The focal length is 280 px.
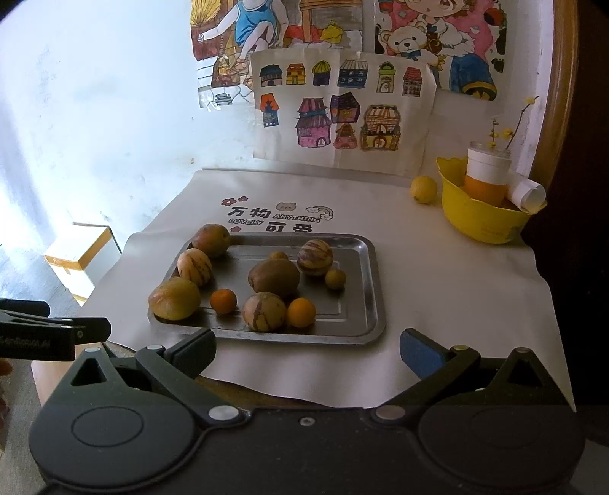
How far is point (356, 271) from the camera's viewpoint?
1.336 feet

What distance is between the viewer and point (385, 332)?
0.33m

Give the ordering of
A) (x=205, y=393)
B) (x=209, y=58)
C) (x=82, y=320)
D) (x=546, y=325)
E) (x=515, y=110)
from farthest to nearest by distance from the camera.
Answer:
(x=209, y=58) → (x=515, y=110) → (x=546, y=325) → (x=82, y=320) → (x=205, y=393)

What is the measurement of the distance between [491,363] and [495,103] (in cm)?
58.4

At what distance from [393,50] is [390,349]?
0.52m

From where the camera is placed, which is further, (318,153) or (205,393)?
(318,153)

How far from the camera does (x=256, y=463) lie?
41mm

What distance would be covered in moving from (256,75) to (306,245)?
15.46 inches

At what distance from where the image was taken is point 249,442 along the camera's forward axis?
46 mm

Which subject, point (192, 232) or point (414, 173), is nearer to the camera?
point (192, 232)

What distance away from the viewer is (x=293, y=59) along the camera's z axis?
461mm

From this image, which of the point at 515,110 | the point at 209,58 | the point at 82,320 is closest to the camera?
the point at 82,320

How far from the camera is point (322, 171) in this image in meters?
0.62

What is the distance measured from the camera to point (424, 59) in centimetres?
40.7

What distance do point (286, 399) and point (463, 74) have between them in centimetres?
61.3

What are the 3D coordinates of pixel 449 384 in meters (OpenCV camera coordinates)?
(0.038, 0.033, 0.065)

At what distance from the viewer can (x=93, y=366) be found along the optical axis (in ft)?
0.22

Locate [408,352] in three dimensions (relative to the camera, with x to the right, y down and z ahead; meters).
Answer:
(0.044, 0.039, 0.114)

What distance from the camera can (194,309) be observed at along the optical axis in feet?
1.10

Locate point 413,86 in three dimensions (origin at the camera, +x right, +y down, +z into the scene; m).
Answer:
(0.204, -0.342, 0.449)

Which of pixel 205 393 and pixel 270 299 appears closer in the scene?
pixel 205 393

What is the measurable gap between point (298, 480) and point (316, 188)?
59.4cm

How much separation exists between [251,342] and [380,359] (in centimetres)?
15.1
